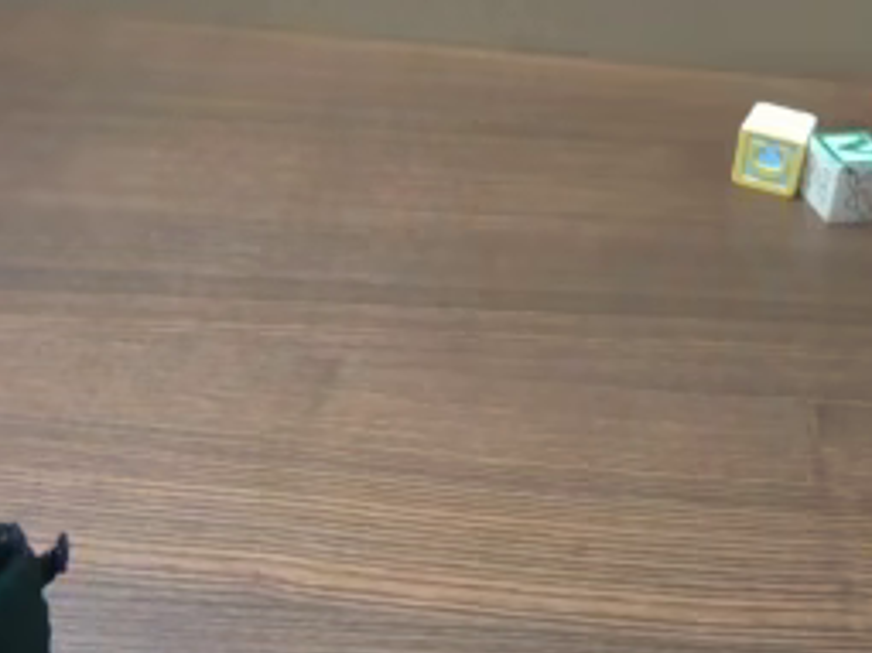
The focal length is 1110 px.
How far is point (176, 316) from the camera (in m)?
0.402
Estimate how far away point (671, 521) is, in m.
0.337
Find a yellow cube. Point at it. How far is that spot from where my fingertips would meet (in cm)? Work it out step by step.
Where the fingertips would meet: at (578, 585), depth ≈ 9.5 cm
Yellow cube: at (774, 131), depth ≈ 51.0 cm
Ahead = object depth - fingertip depth = 51.0 - 9.5 = 41.5 cm
Right of the fingertips ≈ 8.6 cm
Down from the fingertips ≈ -6.2 cm
Total distance = √(ahead² + right² + down²) = √(41.5² + 8.6² + (-6.2)²) = 42.8 cm
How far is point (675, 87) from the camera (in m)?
0.614
